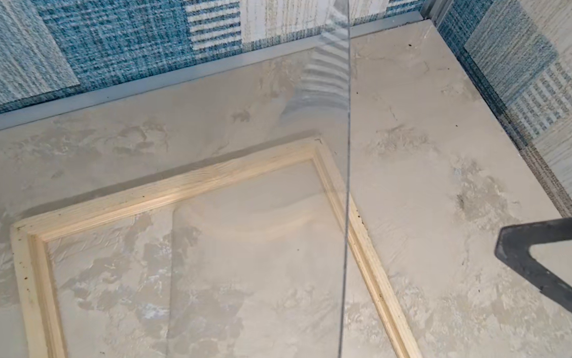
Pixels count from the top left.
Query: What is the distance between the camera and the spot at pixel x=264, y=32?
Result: roughly 52.2 cm
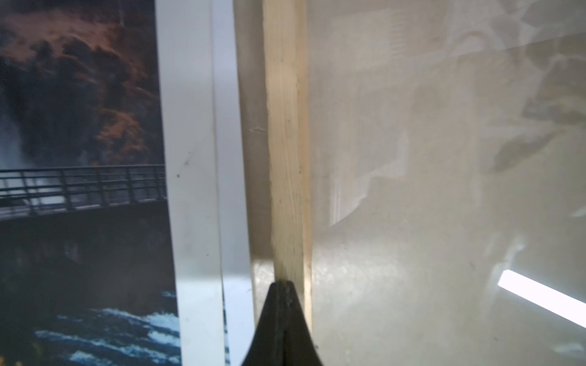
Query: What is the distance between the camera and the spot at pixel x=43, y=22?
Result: roughly 9.6 cm
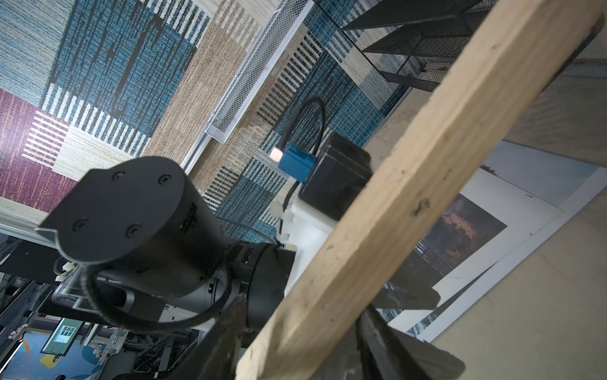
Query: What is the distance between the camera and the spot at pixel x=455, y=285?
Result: roughly 31.9 cm
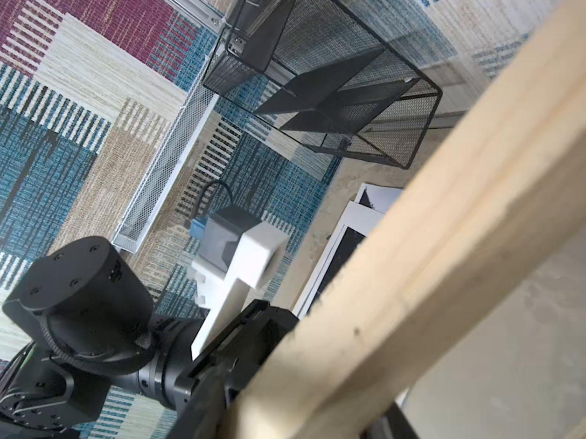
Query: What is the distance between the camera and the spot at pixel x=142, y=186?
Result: roughly 66.3 cm
